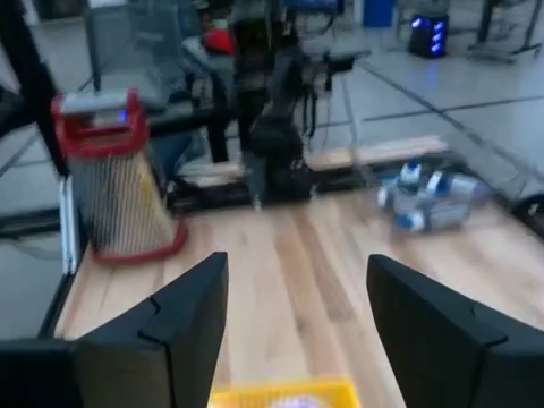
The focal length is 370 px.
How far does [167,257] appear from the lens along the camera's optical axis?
60.7 cm

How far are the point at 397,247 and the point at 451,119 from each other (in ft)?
10.241

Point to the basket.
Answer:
(287, 396)

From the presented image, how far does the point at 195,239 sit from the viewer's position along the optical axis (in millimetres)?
644

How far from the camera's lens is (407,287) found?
0.270 ft

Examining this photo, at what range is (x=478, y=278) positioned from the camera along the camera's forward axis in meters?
0.528

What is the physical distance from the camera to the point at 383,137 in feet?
9.703

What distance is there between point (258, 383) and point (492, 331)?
399 millimetres

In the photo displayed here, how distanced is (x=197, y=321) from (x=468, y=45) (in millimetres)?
6315

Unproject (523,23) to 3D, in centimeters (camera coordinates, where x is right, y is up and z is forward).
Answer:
(355.3, 256.2, 526.4)

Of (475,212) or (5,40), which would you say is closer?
(5,40)

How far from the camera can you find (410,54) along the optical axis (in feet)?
16.892

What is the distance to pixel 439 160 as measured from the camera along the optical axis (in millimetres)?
783

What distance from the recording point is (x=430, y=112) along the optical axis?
3358mm

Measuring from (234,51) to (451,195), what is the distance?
439mm

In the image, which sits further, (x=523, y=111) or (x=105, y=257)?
(x=523, y=111)

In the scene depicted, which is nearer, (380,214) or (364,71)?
(380,214)

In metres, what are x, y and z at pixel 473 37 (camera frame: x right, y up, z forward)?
(2.984, 2.467, 5.505)
